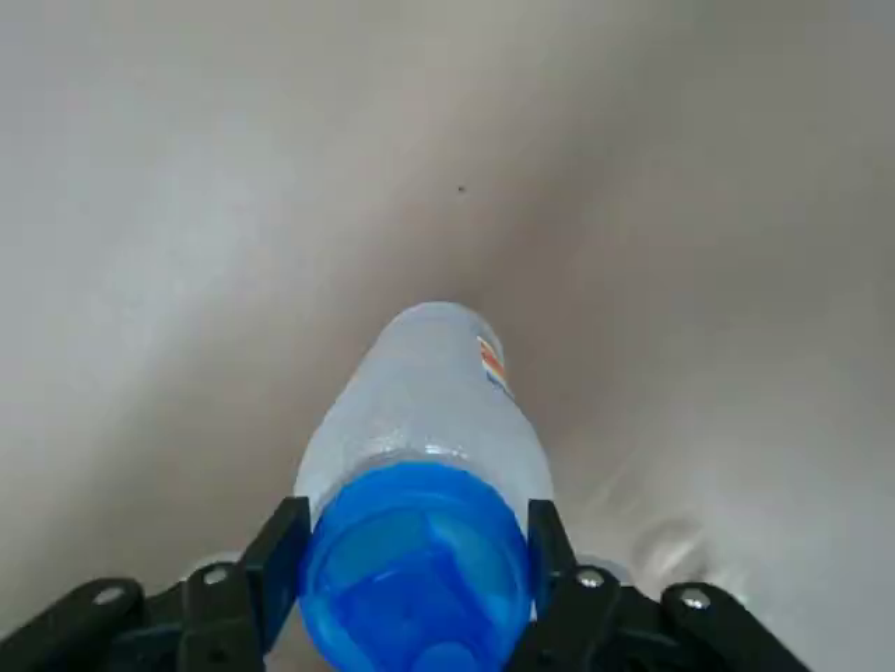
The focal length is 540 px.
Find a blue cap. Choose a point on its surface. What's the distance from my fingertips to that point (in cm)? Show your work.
Where the fingertips would meet: pixel (421, 520), depth ≈ 15.6 cm
Blue cap: pixel (414, 570), depth ≈ 12.6 cm
Forward = object depth − fingertip depth = 12.6 − 15.6 = -3.0 cm
Right of the fingertips ≈ 0.0 cm
Down from the fingertips ≈ 0.2 cm
Total distance = √(forward² + right² + down²) = √((-3.0)² + 0.0² + 0.2²) = 3.0 cm
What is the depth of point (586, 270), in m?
0.380
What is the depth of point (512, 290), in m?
0.383
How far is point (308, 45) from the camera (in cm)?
35.0
